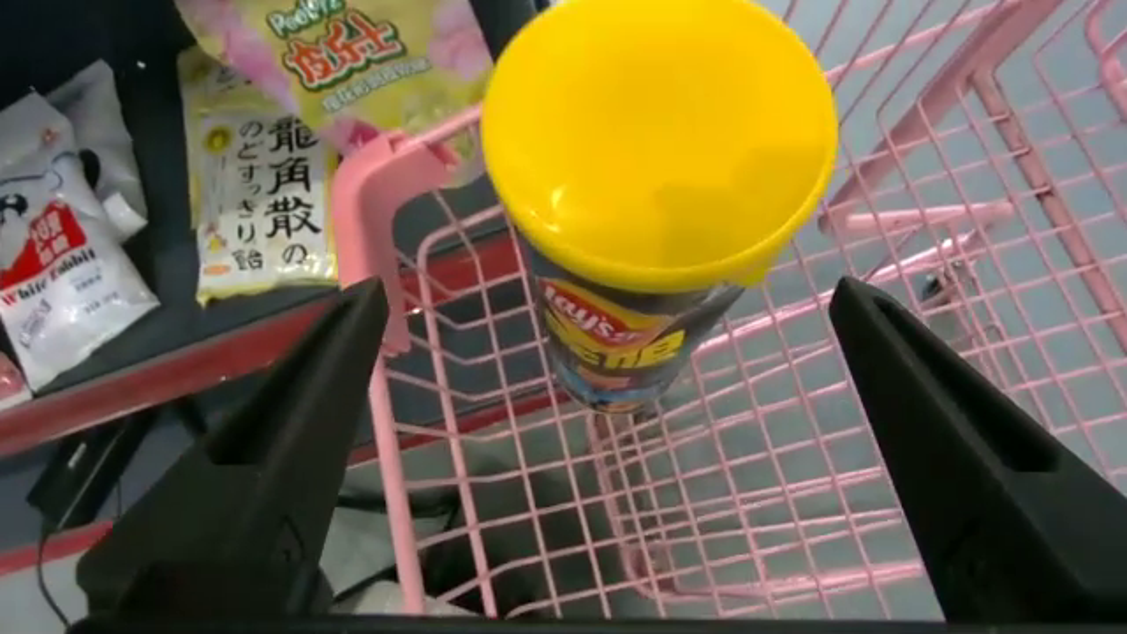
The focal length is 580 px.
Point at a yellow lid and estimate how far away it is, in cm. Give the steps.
Location: (659, 122)
Edges: (483, 146), (835, 146)
Size in pixels = 835 - 483 = 352 px
Real size ≈ 6.1 cm
Depth = focal length * real size / size in pixels = 580 * 6.1 / 352 = 10.1 cm
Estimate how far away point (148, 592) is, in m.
0.06
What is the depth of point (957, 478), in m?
0.08
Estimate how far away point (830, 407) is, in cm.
85.7
